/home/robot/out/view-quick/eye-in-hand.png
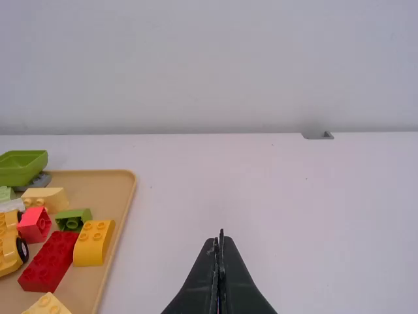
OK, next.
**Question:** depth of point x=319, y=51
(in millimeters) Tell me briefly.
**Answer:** Somewhere near 512 millimetres.

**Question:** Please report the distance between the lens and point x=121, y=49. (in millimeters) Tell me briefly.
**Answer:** It's roughly 491 millimetres from the lens.

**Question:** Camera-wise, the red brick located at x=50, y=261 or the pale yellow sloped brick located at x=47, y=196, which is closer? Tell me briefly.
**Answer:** Should be the red brick.

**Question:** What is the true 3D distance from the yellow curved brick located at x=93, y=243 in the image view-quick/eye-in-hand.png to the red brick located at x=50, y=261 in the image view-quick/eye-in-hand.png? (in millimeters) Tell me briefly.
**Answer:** They're about 44 millimetres apart.

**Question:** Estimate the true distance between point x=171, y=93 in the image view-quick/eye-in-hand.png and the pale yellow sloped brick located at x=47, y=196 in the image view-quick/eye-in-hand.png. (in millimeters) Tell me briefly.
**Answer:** Estimated: 306 millimetres.

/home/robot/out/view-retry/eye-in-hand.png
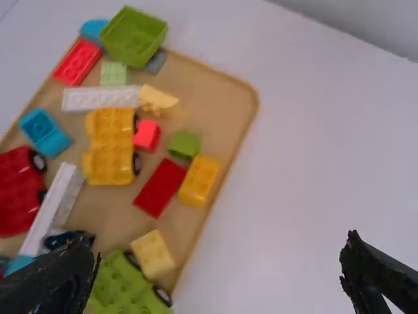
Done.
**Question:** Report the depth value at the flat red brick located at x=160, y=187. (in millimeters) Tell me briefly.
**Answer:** About 293 millimetres from the camera.

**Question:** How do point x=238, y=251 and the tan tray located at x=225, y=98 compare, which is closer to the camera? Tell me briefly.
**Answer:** Point x=238, y=251, by the look of it.

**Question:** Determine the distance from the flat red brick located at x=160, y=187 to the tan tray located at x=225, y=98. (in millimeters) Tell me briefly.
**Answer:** Just about 146 millimetres.

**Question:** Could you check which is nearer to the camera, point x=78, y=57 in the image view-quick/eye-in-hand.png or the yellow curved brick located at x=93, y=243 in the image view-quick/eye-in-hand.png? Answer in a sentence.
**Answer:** The yellow curved brick located at x=93, y=243 in the image view-quick/eye-in-hand.png is closer to the camera.

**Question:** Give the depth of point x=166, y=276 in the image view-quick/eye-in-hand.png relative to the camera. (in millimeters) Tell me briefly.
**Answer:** 279 millimetres from the camera.

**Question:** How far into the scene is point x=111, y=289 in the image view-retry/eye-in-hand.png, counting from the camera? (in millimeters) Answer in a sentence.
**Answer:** The camera is 256 millimetres from point x=111, y=289 in the image view-retry/eye-in-hand.png.

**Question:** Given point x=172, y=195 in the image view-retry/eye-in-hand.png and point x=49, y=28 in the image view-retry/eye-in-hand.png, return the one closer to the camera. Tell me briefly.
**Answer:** The closer one is point x=172, y=195 in the image view-retry/eye-in-hand.png.

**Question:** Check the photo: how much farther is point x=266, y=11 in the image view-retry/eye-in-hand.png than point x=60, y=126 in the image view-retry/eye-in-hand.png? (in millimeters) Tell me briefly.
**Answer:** Looks like 62 millimetres.

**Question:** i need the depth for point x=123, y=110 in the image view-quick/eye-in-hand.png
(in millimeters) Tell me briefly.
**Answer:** I'd say 557 millimetres.

